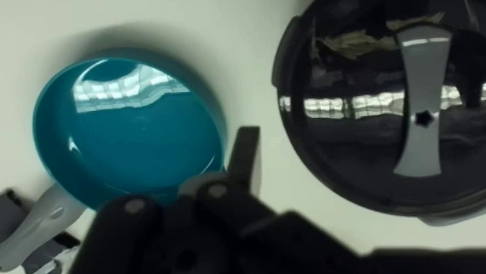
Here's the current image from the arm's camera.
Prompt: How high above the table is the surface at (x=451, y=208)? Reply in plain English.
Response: It's 3.6 inches up.

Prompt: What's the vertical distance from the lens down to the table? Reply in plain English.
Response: The camera is at 10.2 inches.

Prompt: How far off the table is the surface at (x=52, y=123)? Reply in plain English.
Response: Its height is 0.6 inches.

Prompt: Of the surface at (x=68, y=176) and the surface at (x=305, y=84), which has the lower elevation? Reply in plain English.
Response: The surface at (x=68, y=176) is lower.

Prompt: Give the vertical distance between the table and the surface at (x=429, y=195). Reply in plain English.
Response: Its height is 3.6 inches.

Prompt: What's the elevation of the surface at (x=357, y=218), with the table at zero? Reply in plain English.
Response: It's 0.0 inches up.

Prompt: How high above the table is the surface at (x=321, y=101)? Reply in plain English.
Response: Its height is 3.6 inches.

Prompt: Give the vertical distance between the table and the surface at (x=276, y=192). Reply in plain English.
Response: It's 0.0 inches up.

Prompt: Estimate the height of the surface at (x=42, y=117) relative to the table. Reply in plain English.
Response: It's 0.9 inches up.

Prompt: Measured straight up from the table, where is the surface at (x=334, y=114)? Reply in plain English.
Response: It's 3.6 inches up.

